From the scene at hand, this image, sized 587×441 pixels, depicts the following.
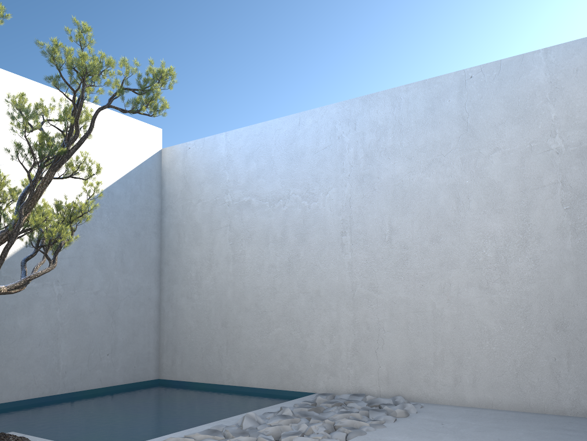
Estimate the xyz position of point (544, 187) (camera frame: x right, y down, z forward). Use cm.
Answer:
(189, -25, 390)

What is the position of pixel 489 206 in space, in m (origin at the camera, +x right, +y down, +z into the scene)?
(1.56, -0.11, 4.10)

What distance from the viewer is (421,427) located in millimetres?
3283

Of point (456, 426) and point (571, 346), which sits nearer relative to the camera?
point (456, 426)

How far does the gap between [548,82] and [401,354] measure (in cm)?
244

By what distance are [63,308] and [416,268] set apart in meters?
3.40

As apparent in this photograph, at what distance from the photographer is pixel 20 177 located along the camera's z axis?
15.7 ft

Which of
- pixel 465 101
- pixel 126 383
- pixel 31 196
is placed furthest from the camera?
pixel 126 383

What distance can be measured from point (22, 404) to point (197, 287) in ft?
6.67

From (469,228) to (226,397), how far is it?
2707mm

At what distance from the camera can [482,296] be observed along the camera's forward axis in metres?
4.02

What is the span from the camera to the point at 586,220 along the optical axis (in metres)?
3.71

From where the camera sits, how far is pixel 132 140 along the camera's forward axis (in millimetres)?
5970

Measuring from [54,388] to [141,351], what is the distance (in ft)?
3.53

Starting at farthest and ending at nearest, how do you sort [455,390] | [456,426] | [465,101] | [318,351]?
[318,351]
[465,101]
[455,390]
[456,426]

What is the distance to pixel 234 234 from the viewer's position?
5.51 meters

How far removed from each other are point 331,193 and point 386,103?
0.95 m

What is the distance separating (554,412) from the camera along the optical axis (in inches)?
143

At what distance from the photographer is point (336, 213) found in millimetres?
4853

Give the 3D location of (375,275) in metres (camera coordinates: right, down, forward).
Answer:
(0.73, 0.49, 4.54)

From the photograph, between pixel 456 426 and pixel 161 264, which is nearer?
pixel 456 426

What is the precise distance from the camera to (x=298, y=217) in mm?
5086

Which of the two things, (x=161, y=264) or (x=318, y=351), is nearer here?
(x=318, y=351)
